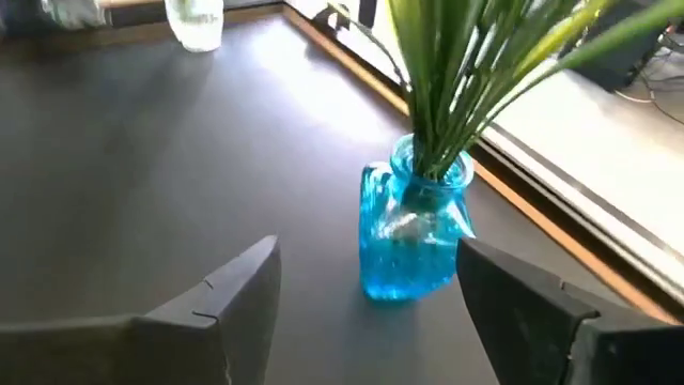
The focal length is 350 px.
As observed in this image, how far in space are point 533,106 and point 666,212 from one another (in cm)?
95.7

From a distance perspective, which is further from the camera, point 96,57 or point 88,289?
point 96,57

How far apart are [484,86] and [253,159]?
270 millimetres

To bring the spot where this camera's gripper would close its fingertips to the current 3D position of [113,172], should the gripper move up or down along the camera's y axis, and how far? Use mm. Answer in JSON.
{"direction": "up", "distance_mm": 38}

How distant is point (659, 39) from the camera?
2316 millimetres

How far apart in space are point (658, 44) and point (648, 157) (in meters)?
0.938

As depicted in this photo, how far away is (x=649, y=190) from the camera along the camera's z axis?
185.8 centimetres

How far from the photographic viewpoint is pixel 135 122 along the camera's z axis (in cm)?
38.5

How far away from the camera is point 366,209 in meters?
0.213

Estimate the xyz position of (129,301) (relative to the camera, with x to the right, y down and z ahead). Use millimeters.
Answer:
(-163, 81, 255)

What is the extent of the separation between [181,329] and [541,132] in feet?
7.979

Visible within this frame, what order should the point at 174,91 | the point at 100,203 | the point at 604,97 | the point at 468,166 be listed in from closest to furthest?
the point at 468,166 < the point at 100,203 < the point at 174,91 < the point at 604,97

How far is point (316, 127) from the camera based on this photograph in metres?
0.413

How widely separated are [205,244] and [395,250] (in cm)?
17.5

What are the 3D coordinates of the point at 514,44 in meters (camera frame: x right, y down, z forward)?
(0.066, -0.059, 0.136)

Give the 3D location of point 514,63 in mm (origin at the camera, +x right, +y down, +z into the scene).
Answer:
(68, -53, 142)

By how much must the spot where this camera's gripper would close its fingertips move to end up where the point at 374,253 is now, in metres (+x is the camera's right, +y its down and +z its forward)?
(0.005, 0.019, 0.100)

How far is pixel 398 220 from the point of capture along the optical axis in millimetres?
194

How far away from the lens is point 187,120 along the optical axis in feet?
1.299

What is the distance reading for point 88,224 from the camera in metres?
0.294

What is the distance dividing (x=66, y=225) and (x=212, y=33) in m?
0.328

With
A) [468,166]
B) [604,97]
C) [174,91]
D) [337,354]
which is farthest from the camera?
[604,97]

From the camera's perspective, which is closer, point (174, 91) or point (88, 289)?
point (88, 289)

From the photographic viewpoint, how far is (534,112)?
2253 mm

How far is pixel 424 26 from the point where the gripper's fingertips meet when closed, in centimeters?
8.9

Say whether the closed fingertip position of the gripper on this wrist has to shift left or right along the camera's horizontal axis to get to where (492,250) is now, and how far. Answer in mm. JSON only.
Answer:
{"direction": "right", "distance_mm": 27}

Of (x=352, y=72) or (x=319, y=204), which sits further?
(x=352, y=72)
